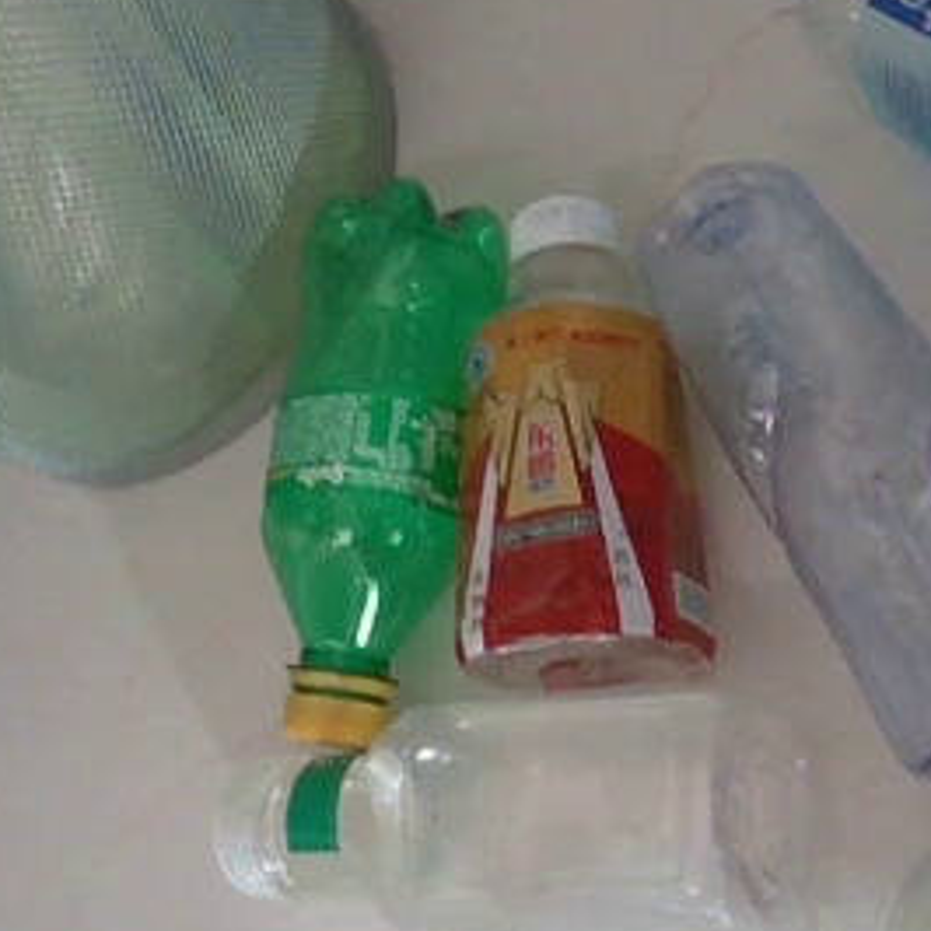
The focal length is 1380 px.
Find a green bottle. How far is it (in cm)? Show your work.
Pixel: (376, 446)
Edge pixels: (312, 745), (424, 189)
Size in the image = √((424 - 312)² + (745 - 189)²) = 567 px
Physical size ≈ 16.1 cm
Depth = focal length · physical size / size in the image = 1380 · 16.1 / 567 = 39.2 cm
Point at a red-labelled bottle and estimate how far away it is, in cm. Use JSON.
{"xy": [579, 456], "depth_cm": 33.7}
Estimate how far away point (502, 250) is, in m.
0.407
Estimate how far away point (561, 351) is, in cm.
34.9
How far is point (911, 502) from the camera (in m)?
0.296
